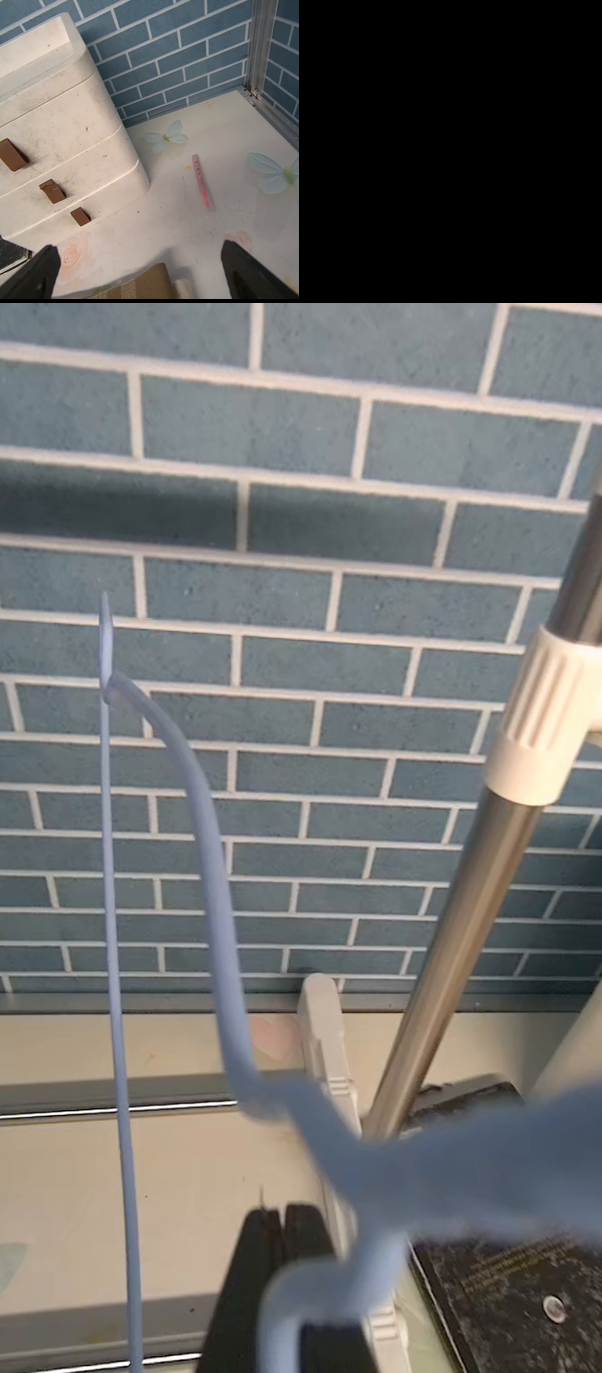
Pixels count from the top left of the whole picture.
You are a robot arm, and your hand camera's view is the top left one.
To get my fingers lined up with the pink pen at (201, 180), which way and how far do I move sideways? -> right by 12.0 cm
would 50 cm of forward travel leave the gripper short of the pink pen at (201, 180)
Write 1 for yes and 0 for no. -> 0
